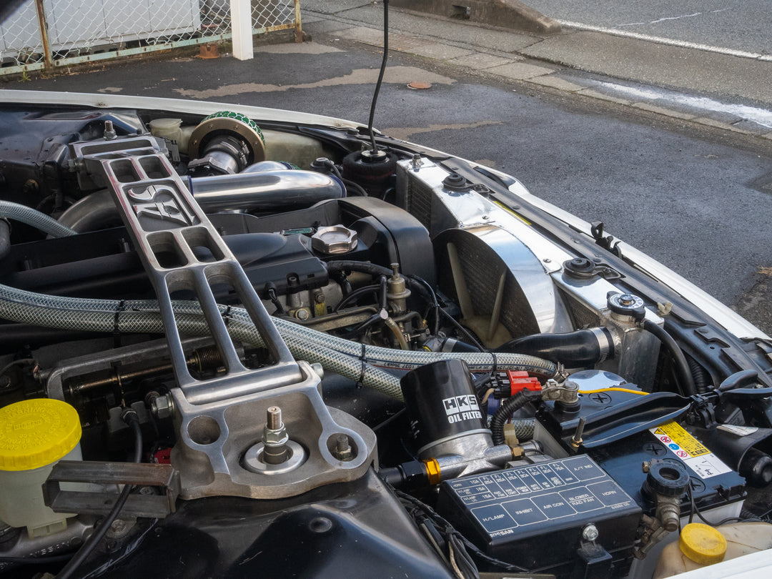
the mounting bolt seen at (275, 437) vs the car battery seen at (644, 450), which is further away The car battery.
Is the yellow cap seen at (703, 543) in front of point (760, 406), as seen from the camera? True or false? True.
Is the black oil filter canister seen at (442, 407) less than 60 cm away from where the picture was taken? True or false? False.
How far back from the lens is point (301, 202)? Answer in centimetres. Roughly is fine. About 145 cm.
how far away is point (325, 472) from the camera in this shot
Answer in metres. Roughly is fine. About 0.88 m.
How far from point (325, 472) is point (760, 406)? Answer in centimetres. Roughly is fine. About 47 cm.
